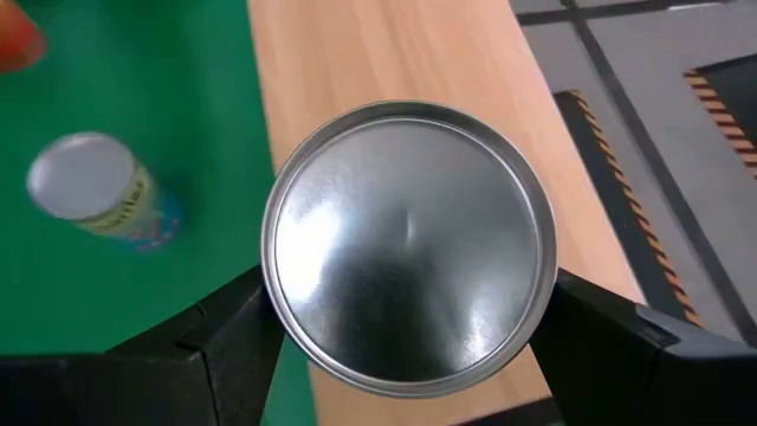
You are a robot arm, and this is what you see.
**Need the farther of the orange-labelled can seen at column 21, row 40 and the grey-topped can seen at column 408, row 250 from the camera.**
orange-labelled can

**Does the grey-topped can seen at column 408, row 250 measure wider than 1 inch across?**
Yes.

